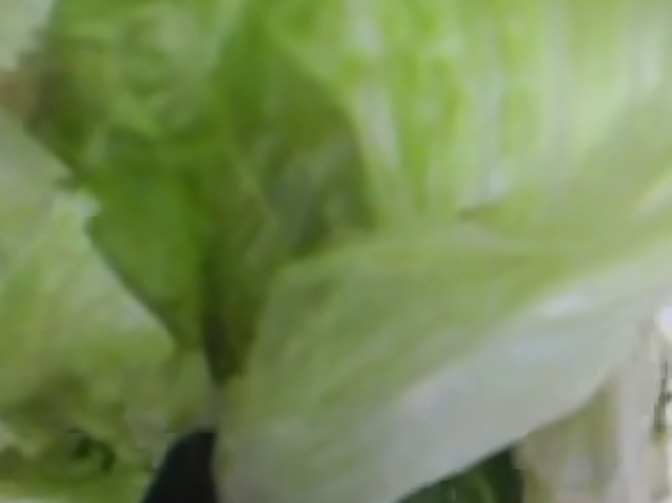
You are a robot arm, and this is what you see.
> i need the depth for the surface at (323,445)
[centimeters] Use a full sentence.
The distance from the camera to the surface at (323,445) is 9.2 centimeters.
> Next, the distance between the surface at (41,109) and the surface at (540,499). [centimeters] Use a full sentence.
Going straight from the surface at (41,109) to the surface at (540,499) covers 6.6 centimeters.
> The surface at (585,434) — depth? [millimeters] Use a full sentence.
The depth of the surface at (585,434) is 117 millimeters.
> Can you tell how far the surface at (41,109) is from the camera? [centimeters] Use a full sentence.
The surface at (41,109) sits 10.4 centimeters from the camera.
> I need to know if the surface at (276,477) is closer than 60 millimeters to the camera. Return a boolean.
false
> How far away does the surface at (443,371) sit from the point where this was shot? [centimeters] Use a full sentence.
Looking through the camera, the surface at (443,371) is about 9.1 centimeters away.
